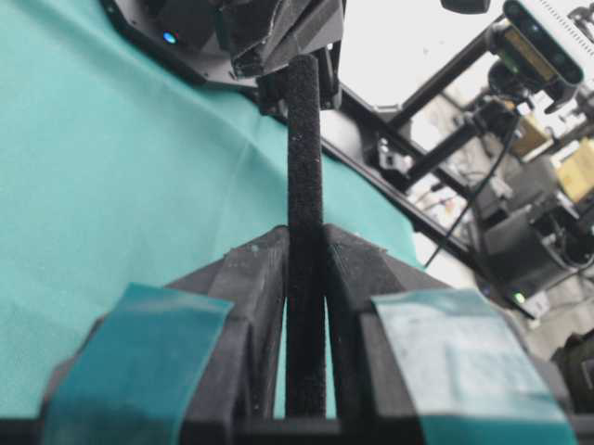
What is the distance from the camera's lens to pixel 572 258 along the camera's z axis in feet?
2.530

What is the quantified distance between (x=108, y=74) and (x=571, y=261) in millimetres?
612

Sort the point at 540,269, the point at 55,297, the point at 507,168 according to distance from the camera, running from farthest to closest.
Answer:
the point at 507,168 > the point at 540,269 > the point at 55,297

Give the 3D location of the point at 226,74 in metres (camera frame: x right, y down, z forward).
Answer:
(-0.063, -0.147, 0.604)

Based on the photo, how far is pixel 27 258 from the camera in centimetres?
35.4

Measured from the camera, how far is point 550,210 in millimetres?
769

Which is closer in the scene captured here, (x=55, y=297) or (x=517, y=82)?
(x=55, y=297)

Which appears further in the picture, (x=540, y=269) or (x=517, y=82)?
(x=540, y=269)

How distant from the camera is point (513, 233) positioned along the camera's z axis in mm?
801

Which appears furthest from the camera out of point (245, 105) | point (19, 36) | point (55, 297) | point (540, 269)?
point (540, 269)

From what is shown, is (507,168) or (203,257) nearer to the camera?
(203,257)

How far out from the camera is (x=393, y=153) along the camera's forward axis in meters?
0.841

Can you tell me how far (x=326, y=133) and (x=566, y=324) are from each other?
128.72 inches

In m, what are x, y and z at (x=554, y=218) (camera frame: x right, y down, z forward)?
(0.348, 0.000, 0.771)

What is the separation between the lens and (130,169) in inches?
18.20

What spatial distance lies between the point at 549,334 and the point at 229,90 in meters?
3.144

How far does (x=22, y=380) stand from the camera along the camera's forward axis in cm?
30.8

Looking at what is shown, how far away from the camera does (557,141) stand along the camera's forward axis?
14.298 feet

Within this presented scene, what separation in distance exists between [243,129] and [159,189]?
15.3cm

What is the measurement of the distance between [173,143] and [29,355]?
9.67 inches

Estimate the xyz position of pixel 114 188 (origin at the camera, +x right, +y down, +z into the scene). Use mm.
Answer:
(-129, -22, 439)

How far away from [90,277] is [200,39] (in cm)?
29.5

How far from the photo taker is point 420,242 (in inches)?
30.39
